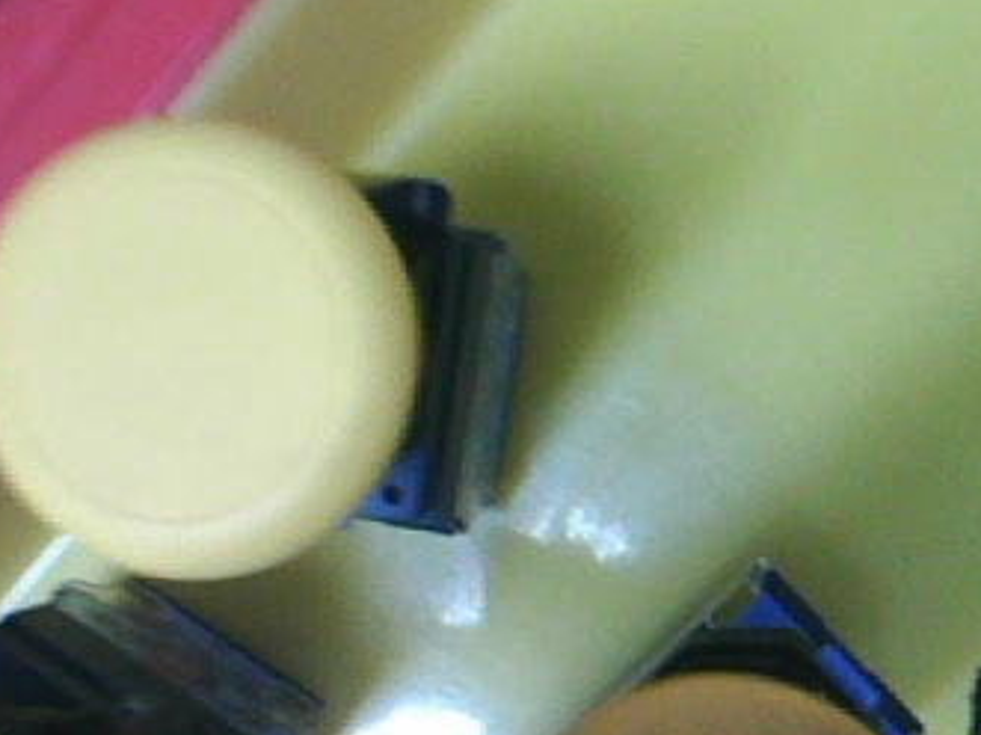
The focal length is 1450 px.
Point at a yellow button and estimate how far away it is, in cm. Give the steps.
Location: (191, 327)
Endpoints: (80, 537), (302, 156)
Span in the image = √((302 − 80)² + (537 − 156)²) = 441 px
Physical span ≈ 3.7 cm
Distance = focal length × physical span ÷ span in the image = 1450 × 3.7 ÷ 441 = 12.2 cm
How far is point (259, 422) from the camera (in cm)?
12.2
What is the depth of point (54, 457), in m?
0.123
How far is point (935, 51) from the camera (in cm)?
18.5
